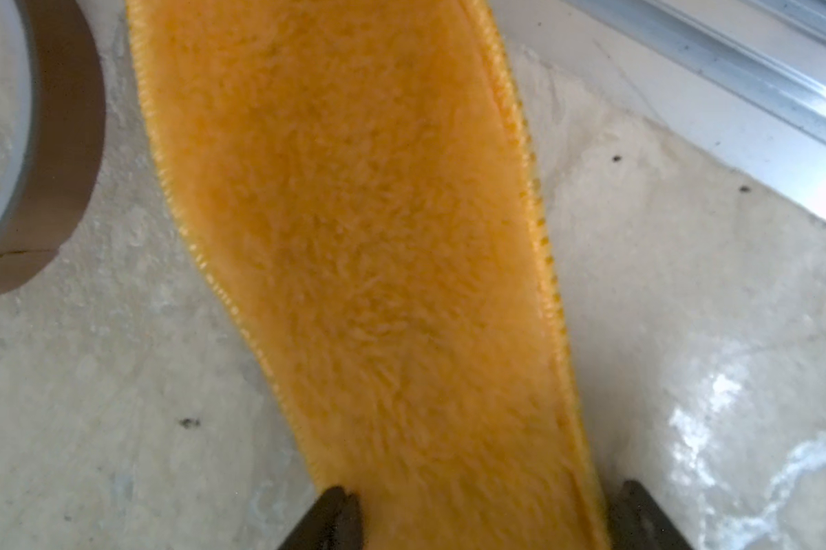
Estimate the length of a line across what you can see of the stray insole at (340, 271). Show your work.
Real size: about 7.0 cm
Endpoints: (229, 311), (540, 200)
Size in pixels = sqrt((540 - 229)^2 + (311 - 200)^2) = 330 px
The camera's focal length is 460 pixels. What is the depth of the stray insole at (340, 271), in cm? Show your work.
Distance from the camera = focal length * real size / size in pixels = 460 * 7.0 / 330 = 9.8 cm
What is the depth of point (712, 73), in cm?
11.4
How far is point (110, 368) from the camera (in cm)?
11.3
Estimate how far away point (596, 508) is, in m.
0.09
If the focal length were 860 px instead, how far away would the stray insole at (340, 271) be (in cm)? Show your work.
Distance from the camera = focal length * real size / size in pixels = 860 * 7.0 / 330 = 18.2 cm
